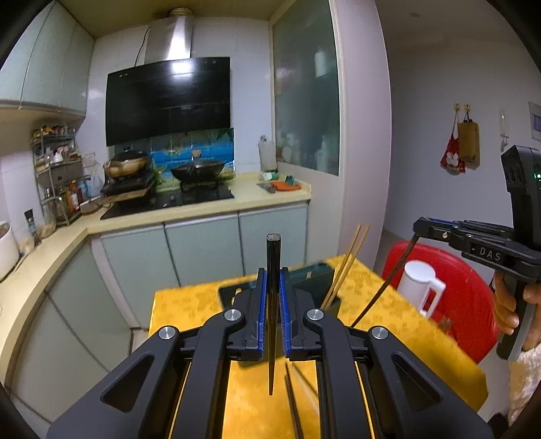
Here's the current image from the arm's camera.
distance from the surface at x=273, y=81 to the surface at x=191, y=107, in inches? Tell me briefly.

Between the surface at x=273, y=81 and the surface at x=191, y=107, the distance is 25.2 inches.

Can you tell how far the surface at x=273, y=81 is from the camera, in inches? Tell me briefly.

In this image, the depth of the surface at x=273, y=81 is roughly 50.5 inches.

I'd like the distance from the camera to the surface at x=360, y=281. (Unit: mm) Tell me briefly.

Along the camera's viewing axis, the surface at x=360, y=281 is 564 millimeters out.

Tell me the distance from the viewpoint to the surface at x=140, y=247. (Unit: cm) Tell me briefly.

From where the picture was taken, the surface at x=140, y=247 is about 86.5 centimeters away.

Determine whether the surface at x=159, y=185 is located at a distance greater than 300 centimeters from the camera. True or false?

false

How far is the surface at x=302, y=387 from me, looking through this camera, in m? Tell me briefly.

Measured from the camera, the surface at x=302, y=387 is 0.287 meters away.

